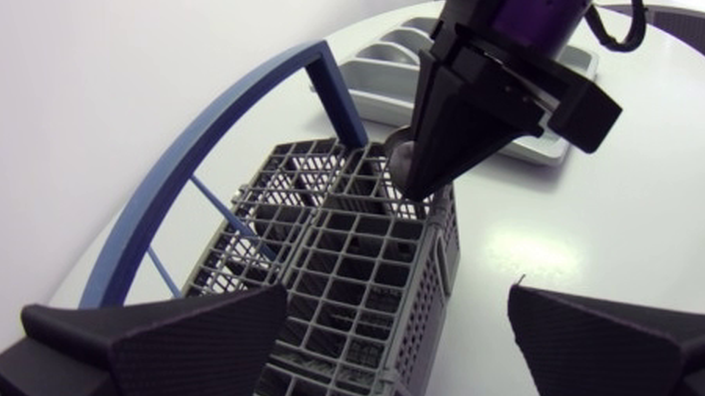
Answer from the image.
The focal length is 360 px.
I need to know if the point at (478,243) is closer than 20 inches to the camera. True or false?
true
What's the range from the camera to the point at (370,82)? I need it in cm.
roughly 53.0 centimetres
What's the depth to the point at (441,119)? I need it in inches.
roughly 5.9 inches
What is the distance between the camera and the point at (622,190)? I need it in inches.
roughly 11.4 inches
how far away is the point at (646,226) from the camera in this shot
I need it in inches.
roughly 10.0 inches
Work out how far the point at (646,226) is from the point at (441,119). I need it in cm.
roughly 26.8 centimetres
